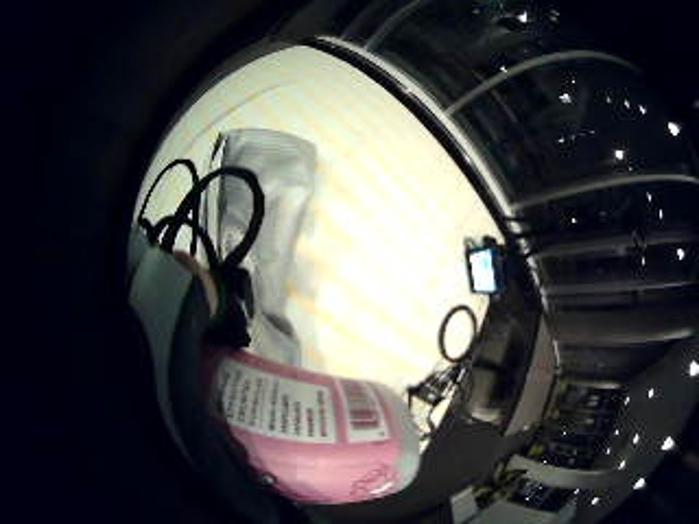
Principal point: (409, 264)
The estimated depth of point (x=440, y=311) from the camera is 413 millimetres.
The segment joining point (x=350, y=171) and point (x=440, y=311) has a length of 365 millimetres.
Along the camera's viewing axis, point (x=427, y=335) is 387 millimetres out.
